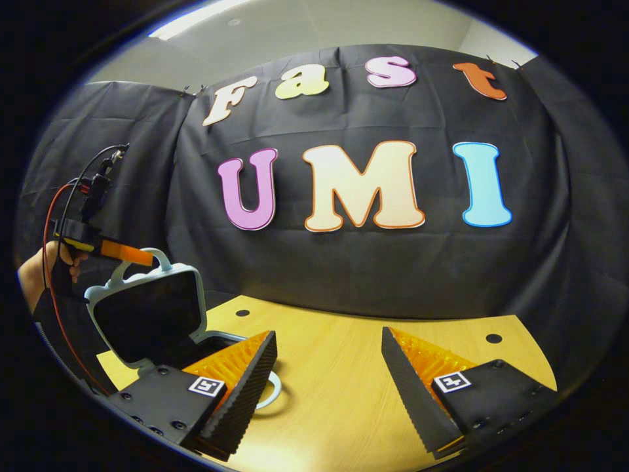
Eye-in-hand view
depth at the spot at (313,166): 25.8 inches
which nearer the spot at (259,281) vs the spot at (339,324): the spot at (339,324)
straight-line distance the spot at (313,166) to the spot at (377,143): 8.8 inches
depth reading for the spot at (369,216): 24.1 inches
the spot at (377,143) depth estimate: 23.2 inches
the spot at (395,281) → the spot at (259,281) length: 19.9 inches
